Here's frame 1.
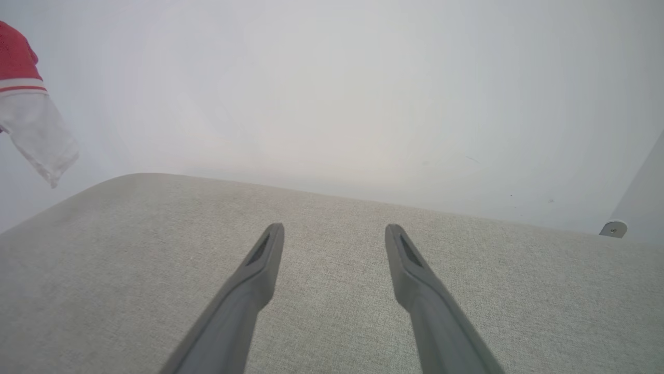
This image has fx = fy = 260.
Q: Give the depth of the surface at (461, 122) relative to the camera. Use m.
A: 0.422
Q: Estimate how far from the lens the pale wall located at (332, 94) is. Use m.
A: 0.466
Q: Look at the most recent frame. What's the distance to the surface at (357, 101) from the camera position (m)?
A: 0.459
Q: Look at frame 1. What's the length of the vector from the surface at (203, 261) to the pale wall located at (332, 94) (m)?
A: 0.341
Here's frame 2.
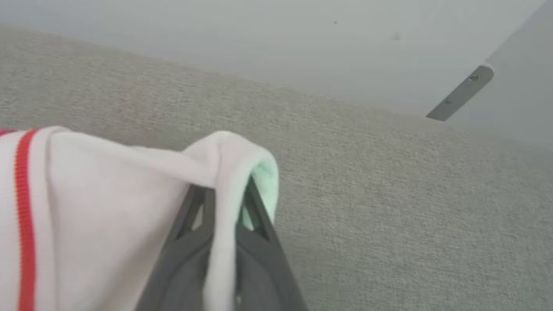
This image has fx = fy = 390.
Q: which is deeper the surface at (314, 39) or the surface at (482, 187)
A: surface at (314, 39)
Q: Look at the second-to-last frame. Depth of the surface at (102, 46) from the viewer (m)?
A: 0.573
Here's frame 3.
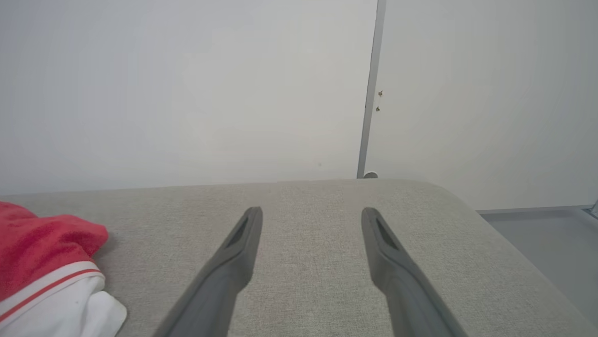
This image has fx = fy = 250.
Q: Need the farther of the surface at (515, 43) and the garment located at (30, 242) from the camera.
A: surface at (515, 43)
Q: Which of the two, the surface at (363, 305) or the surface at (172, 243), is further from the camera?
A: surface at (172, 243)
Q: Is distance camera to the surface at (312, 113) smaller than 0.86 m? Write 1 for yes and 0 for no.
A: 1
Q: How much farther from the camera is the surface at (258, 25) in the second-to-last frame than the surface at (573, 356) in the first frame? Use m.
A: 0.201
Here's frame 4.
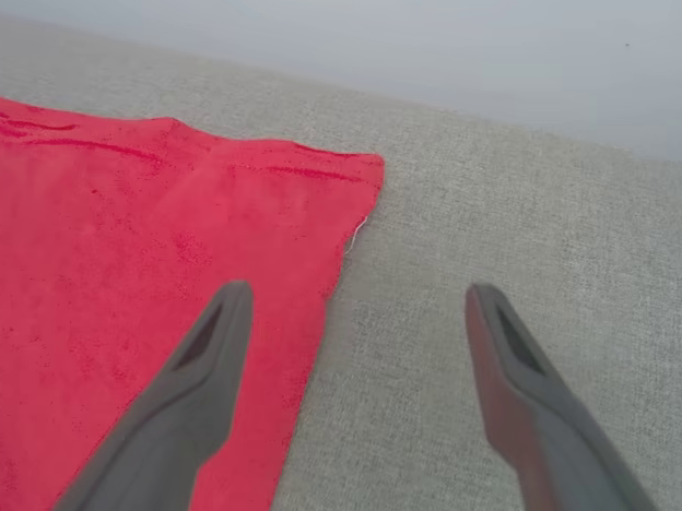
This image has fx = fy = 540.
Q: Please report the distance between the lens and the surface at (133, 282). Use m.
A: 0.265
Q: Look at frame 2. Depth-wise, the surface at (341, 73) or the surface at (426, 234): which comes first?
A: surface at (426, 234)
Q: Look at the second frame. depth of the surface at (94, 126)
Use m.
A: 0.237
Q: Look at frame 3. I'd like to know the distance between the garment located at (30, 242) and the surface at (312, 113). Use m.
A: 0.477
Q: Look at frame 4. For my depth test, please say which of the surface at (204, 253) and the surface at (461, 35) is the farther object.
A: surface at (461, 35)
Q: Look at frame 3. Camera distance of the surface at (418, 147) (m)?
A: 0.685
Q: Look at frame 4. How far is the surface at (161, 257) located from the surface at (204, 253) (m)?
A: 0.022
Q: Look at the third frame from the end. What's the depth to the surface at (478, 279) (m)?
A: 0.274
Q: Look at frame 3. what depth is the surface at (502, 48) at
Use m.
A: 0.570
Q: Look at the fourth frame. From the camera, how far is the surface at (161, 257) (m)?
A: 0.272
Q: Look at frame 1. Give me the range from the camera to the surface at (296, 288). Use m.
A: 0.250
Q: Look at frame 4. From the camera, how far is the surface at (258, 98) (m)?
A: 0.336
